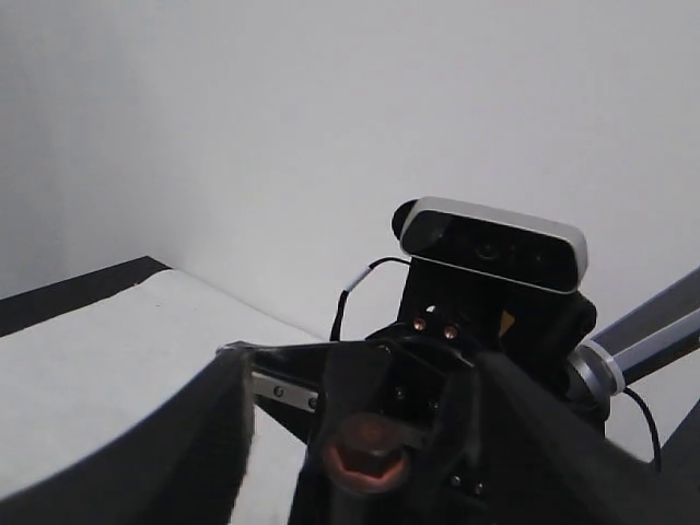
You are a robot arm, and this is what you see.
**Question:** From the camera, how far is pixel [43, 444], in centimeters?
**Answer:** 49 centimeters

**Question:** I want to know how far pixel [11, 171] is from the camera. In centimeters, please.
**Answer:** 97 centimeters

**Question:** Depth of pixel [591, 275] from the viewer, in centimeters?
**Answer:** 68 centimeters

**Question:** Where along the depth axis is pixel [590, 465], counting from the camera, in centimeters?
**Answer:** 8 centimeters

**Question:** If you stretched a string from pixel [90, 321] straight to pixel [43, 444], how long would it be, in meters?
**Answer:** 0.23 meters

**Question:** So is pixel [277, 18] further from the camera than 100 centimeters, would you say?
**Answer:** No

